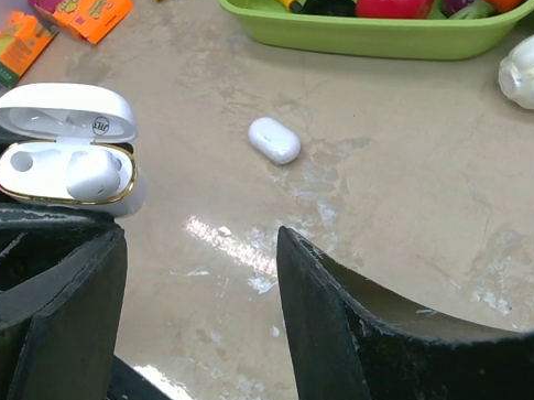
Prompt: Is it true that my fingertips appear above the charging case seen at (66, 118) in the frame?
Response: No.

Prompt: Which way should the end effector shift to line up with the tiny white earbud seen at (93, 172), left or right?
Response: Left.

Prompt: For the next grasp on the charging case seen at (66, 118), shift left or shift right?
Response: Left.

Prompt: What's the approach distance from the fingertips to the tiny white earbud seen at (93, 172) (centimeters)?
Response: 1.4 cm.

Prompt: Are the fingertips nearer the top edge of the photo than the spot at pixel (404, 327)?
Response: Yes.

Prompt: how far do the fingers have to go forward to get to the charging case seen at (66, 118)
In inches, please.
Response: 1.3 in.

